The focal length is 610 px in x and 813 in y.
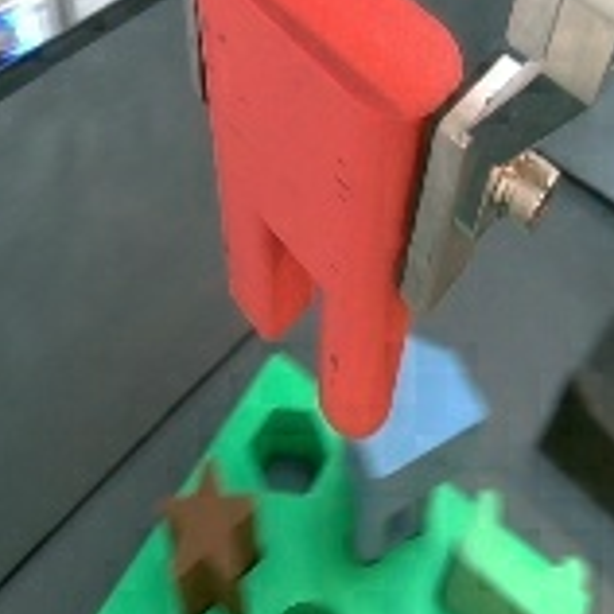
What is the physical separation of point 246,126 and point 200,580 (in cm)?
23.6

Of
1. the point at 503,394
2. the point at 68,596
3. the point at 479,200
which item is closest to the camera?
the point at 479,200

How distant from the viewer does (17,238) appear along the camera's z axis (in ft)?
1.324

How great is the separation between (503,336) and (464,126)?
440 millimetres

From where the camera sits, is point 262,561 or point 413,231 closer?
point 413,231

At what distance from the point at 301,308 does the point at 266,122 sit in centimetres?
7.9

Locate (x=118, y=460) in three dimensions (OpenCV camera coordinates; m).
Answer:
(-0.139, 0.085, 0.445)

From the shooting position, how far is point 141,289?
1.487 feet

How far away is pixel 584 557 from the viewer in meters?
0.429

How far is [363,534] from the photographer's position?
347mm

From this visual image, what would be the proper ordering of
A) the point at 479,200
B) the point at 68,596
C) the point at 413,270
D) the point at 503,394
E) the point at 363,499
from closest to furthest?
the point at 479,200 < the point at 413,270 < the point at 363,499 < the point at 68,596 < the point at 503,394

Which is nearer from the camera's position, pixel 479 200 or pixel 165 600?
pixel 479 200

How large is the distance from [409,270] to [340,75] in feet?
0.122

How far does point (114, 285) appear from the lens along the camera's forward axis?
44.2 centimetres

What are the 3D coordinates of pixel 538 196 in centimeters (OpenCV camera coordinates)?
(4.0, -1.4, 10.5)

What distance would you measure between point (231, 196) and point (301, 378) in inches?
10.57

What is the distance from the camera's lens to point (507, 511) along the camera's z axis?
444mm

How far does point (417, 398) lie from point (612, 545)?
221mm

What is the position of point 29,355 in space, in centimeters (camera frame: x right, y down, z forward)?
(-19.1, 2.5, 40.9)

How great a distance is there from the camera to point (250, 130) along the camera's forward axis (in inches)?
5.77

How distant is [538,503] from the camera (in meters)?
0.448

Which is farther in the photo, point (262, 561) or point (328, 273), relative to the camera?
point (262, 561)

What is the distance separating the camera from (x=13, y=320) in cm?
40.3
